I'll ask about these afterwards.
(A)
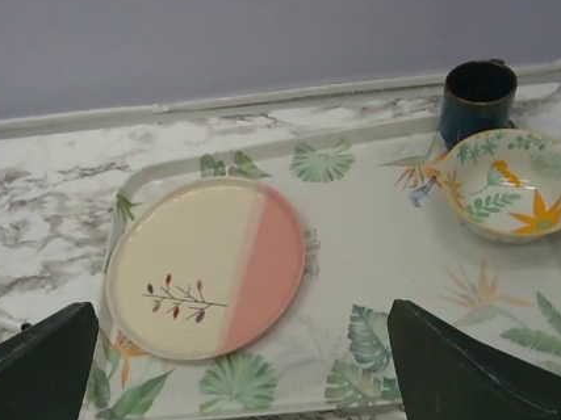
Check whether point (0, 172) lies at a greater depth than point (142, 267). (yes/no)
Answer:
Yes.
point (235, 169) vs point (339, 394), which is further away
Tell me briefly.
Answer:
Point (235, 169) is further away.
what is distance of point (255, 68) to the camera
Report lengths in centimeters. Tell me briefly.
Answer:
66.4 cm from the camera.
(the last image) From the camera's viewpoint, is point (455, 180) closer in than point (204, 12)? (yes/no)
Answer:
Yes.
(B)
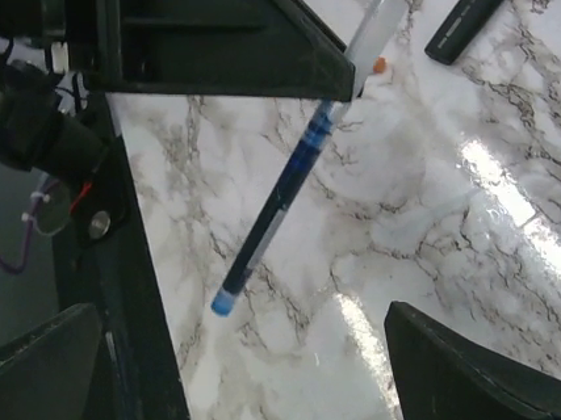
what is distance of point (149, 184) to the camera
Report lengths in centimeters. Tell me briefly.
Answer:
49.9 cm.
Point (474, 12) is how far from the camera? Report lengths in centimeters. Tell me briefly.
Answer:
35.9 cm.
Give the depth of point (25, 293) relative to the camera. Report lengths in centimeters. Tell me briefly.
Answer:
That's 54.3 cm.
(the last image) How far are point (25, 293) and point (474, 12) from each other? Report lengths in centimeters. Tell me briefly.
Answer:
About 49.9 cm.
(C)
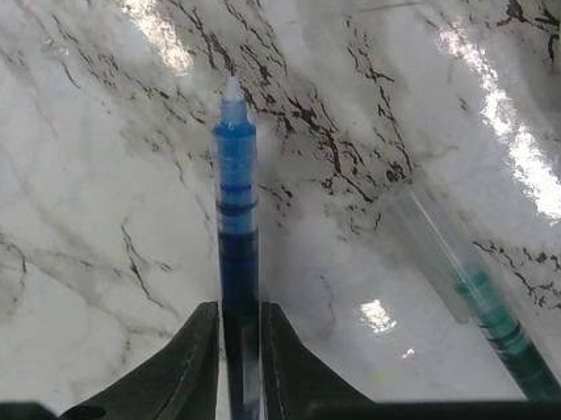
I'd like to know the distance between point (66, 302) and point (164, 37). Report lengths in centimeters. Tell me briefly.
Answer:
Around 9.1 cm.
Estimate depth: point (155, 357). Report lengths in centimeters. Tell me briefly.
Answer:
That's 9.9 cm.
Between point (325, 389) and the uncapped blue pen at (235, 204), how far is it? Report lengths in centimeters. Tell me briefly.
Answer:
approx 6.0 cm
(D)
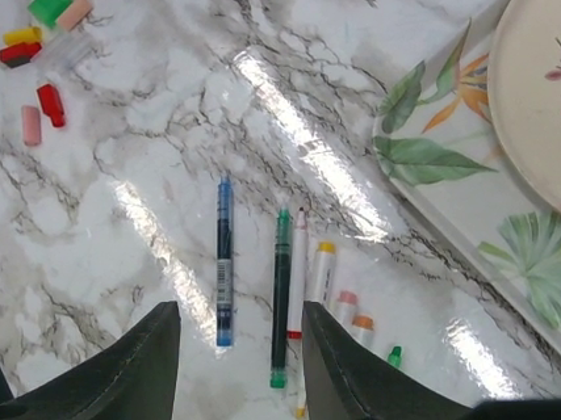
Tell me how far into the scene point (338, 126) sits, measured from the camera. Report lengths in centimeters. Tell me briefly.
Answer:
That's 35.6 cm.
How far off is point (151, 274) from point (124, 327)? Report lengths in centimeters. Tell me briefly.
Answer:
That's roughly 4.2 cm.
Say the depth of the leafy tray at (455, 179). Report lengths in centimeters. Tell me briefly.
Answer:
It's roughly 32.7 cm from the lens.
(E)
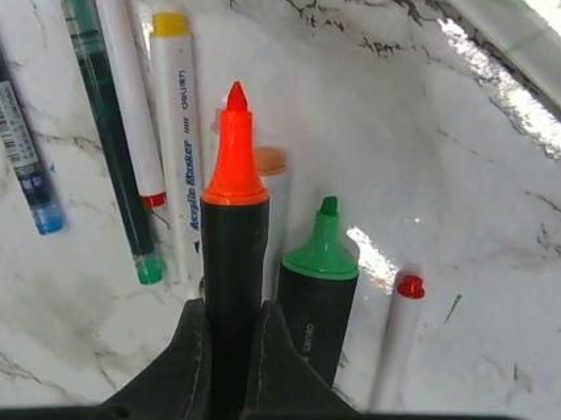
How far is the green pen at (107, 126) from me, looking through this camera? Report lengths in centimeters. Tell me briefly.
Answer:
17.8 cm, roughly.
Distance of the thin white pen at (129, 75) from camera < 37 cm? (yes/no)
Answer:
Yes.
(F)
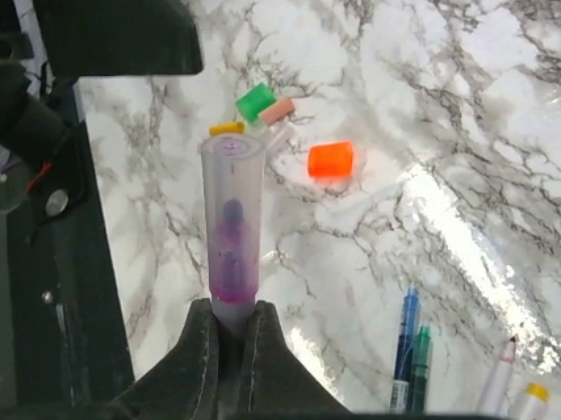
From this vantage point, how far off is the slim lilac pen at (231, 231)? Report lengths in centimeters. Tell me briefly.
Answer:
It's 11.2 cm away.
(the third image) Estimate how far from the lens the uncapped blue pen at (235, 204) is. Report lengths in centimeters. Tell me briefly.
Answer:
It's roughly 13.1 cm from the lens.
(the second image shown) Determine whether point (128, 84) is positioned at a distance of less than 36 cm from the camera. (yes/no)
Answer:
Yes.
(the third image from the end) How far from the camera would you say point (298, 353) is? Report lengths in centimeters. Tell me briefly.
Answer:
The camera is 32.7 cm from point (298, 353).
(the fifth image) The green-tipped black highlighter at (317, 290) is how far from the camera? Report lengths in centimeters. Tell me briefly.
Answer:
The green-tipped black highlighter at (317, 290) sits about 17.9 cm away.
